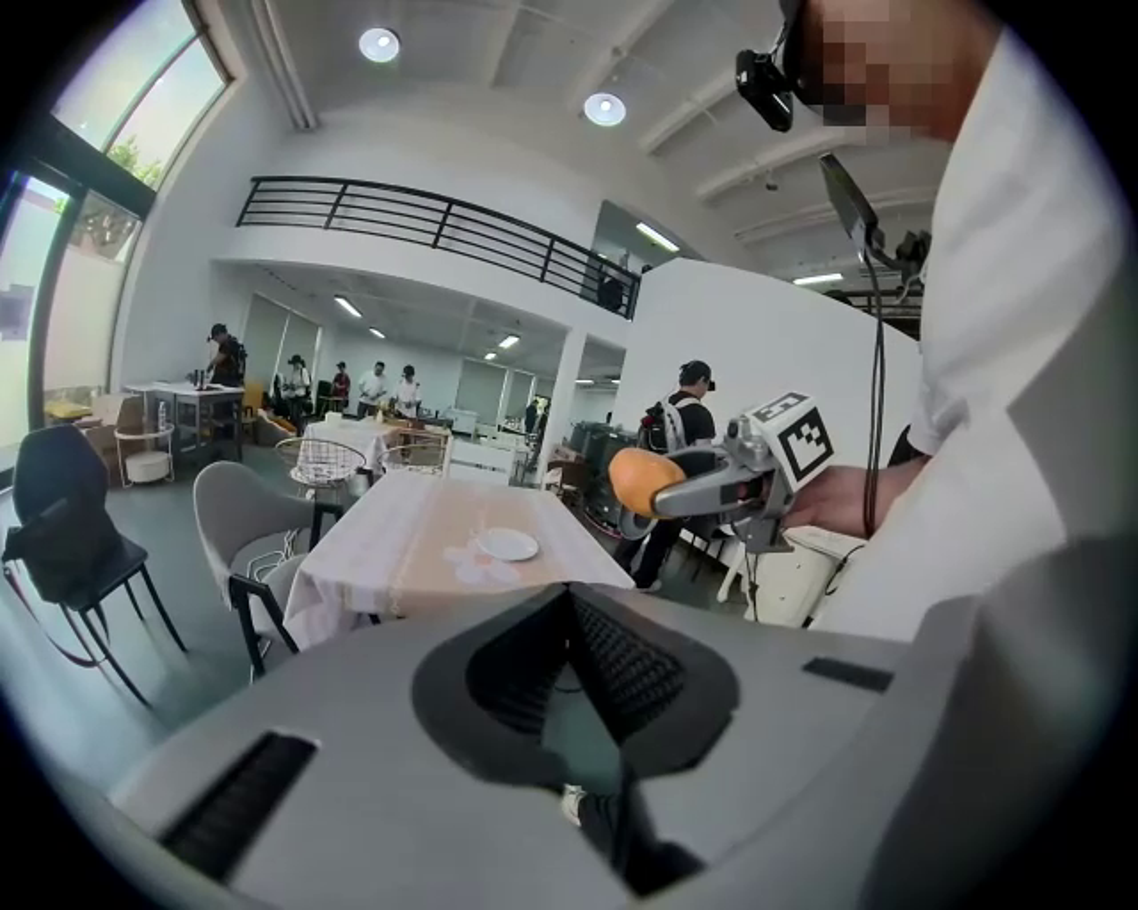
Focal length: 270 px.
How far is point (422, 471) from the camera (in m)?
1.76
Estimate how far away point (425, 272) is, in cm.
267.9
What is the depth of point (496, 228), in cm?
286.9
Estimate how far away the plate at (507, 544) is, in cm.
69.4
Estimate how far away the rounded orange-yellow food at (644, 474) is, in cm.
26.5
